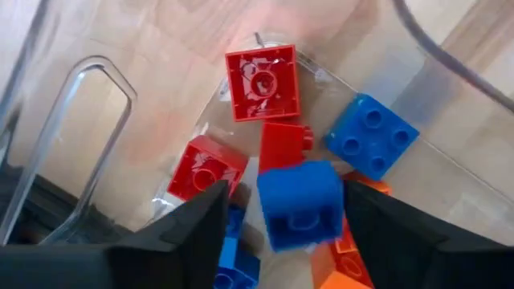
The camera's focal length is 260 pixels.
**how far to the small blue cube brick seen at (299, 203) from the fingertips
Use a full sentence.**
The Euclidean distance from the gripper fingertips to the small blue cube brick seen at (299, 203) is 0.012 meters.

